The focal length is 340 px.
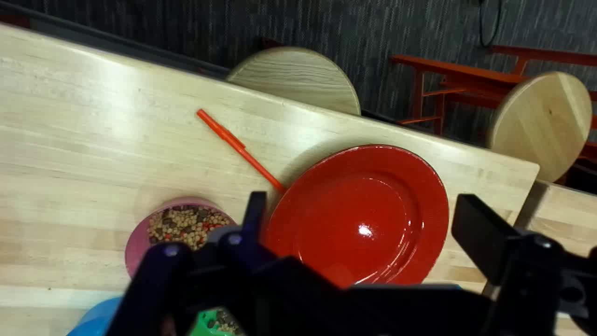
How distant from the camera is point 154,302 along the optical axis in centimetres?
8.5

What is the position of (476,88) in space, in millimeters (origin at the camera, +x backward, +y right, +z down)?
(-1079, 560, -249)

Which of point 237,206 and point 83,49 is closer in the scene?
point 83,49

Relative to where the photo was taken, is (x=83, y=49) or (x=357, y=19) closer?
(x=83, y=49)

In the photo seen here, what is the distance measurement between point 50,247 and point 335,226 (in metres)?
0.320

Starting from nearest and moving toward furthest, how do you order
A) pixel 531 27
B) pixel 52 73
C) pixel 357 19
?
1. pixel 52 73
2. pixel 357 19
3. pixel 531 27

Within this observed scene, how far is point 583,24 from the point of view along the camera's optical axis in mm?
1634

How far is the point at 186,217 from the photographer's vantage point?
367mm

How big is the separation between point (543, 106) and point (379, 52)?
2.363ft

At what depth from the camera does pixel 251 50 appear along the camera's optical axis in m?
1.245

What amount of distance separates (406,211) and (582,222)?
1.077 feet

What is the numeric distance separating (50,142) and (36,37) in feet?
0.313

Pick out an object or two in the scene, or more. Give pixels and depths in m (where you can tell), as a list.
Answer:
- purple bowl (138, 242): 0.362 m
- orange pen (240, 149): 0.378 m
- green bowl (204, 325)

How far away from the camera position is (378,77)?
55.69 inches

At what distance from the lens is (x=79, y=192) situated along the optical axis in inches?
13.80

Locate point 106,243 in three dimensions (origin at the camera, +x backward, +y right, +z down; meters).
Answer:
(-0.374, -0.210, 0.083)

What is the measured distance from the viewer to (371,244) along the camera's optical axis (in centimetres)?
46.9

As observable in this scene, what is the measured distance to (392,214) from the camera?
0.462 m
